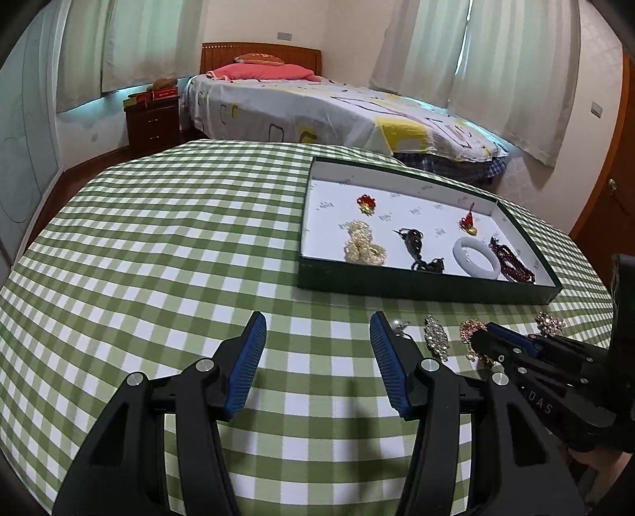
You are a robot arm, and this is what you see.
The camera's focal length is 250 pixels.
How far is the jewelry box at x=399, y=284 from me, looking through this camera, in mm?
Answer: 189
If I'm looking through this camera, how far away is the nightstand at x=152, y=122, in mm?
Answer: 1383
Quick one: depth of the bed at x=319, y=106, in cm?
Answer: 60.2
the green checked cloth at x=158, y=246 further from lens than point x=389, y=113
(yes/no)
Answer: No.
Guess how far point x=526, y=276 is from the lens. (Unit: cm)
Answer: 23.5
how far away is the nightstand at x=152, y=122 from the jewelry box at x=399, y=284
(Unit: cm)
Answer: 209.3
